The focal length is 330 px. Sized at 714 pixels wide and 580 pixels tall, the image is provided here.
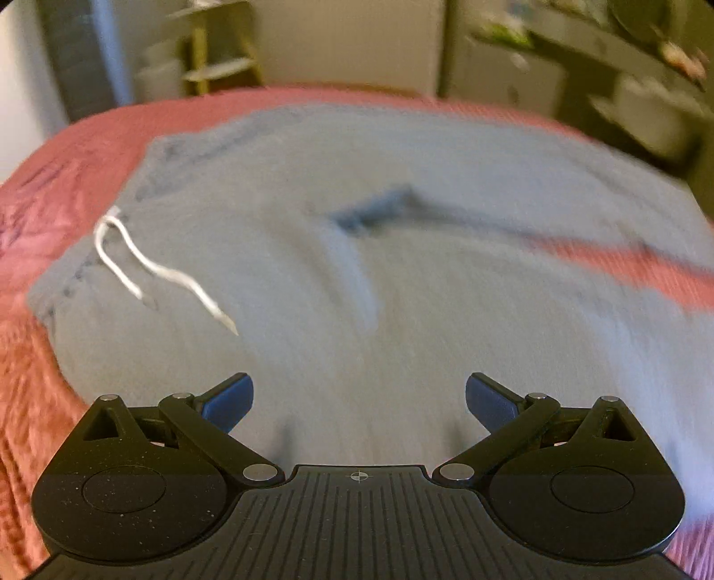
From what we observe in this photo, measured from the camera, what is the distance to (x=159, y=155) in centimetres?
38.7

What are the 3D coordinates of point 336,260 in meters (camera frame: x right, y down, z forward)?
(-0.020, -0.029, 0.272)

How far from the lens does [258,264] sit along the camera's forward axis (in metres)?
0.27

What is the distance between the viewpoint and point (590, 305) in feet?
0.85

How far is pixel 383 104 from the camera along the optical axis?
48.7 cm

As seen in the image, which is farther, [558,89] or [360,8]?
[360,8]

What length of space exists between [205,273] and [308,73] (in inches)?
73.92

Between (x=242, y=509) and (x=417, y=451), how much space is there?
0.529ft

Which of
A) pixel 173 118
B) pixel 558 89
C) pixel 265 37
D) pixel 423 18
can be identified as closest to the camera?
pixel 173 118

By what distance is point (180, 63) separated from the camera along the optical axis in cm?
139.1

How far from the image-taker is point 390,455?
0.617ft

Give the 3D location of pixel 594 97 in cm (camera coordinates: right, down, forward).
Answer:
(101.3, -85.7, 98.5)

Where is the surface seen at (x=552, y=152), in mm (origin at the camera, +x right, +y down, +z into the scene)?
(257, -191, 365)

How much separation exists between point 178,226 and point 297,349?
0.626 ft

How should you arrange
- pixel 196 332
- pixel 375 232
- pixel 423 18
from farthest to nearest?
1. pixel 423 18
2. pixel 375 232
3. pixel 196 332

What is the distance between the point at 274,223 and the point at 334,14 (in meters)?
1.77

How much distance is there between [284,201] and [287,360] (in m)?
0.16

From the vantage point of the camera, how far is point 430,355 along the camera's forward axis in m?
0.23

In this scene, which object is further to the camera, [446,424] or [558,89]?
[558,89]

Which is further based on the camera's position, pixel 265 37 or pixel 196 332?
pixel 265 37

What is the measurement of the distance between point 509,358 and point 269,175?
0.979ft

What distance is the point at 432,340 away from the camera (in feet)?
0.78

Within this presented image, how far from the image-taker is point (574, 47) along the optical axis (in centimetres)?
84.7
